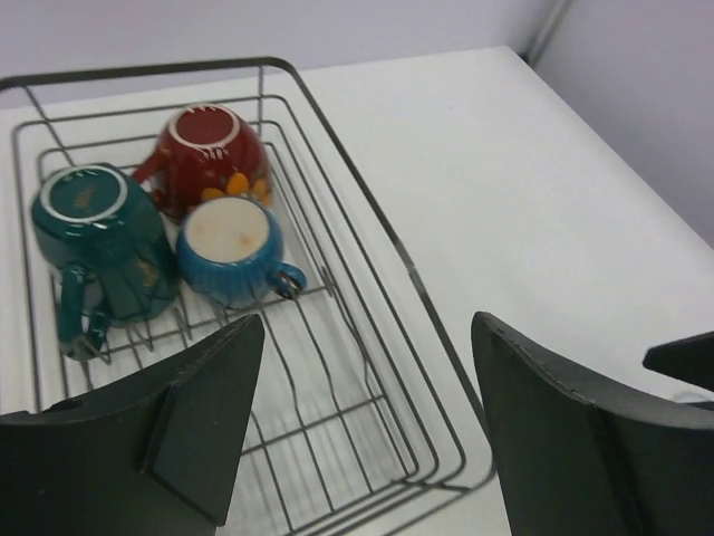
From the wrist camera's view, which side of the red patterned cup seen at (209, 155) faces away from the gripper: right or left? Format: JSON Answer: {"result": "left"}
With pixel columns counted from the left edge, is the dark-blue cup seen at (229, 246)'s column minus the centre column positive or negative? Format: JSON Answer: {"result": "negative"}
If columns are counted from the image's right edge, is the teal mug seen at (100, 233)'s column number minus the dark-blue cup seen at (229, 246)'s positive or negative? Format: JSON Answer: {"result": "positive"}
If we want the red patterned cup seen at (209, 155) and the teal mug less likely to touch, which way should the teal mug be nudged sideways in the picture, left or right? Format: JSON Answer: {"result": "left"}
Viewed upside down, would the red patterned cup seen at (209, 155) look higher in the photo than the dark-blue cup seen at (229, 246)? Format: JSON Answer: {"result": "no"}
